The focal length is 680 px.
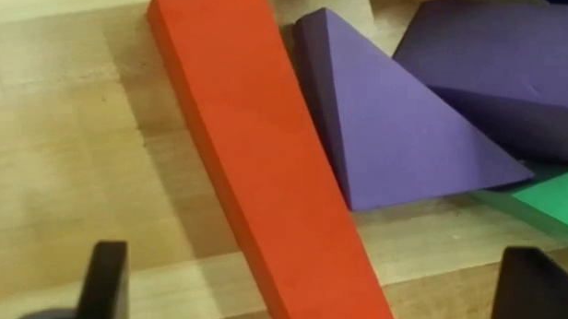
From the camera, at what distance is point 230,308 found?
275 millimetres

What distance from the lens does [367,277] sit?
251 millimetres

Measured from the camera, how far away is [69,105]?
25.7 centimetres

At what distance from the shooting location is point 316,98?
10.45 inches

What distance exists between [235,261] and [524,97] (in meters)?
0.12

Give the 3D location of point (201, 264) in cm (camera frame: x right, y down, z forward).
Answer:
(-3.4, 4.3, 27.1)

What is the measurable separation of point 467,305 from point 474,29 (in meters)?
0.12

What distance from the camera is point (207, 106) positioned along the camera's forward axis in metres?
0.24

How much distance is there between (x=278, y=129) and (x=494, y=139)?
9.5 centimetres

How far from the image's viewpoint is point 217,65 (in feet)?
0.78

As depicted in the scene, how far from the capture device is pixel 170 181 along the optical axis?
0.27m

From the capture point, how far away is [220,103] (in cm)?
23.7

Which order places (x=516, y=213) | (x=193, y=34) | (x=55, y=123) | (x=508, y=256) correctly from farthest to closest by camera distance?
(x=516, y=213) > (x=55, y=123) > (x=193, y=34) > (x=508, y=256)

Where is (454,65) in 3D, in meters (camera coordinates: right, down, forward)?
(0.063, -0.035, 0.269)

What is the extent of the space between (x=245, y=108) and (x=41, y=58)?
3.30 inches

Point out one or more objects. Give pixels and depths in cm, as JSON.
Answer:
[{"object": "long red block", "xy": [278, 167], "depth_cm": 24.3}, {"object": "purple triangle", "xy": [402, 121], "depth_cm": 25.5}]

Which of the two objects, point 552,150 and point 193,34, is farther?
point 552,150

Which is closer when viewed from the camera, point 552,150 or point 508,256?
point 508,256
